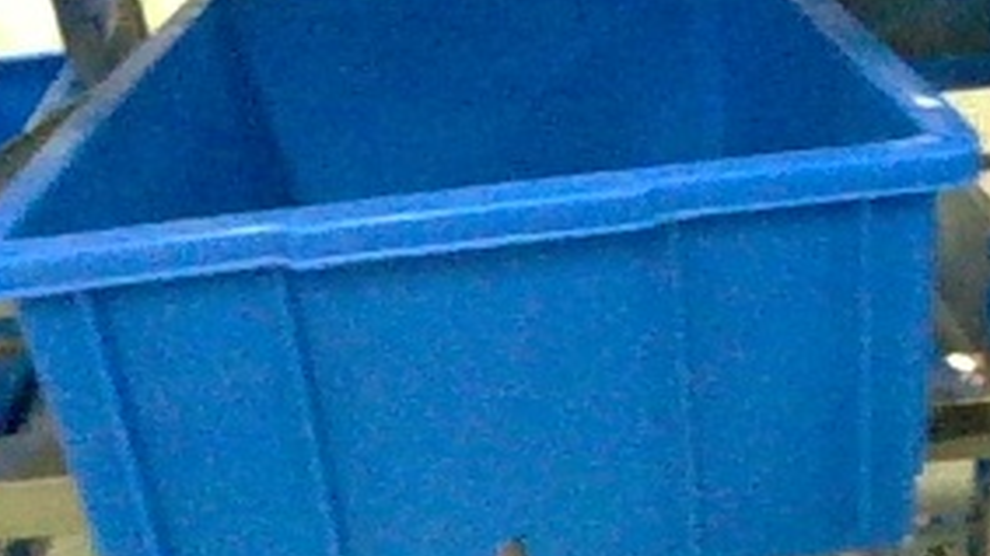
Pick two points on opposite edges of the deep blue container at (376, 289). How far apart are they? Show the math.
Physical size ≈ 30.9 cm
Edges: (31, 331), (933, 222)
Size in the image = √((933 - 31)² + (331 - 222)²) = 909 px
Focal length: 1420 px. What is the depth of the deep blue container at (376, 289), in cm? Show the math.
Distance = focal length · physical size / size in the image = 1420 · 30.9 / 909 = 48.3 cm
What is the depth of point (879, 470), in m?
0.53
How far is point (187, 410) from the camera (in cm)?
49.5
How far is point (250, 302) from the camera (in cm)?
47.4
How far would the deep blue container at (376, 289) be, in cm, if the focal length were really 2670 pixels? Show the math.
Distance = focal length · physical size / size in the image = 2670 · 30.9 / 909 = 90.8 cm
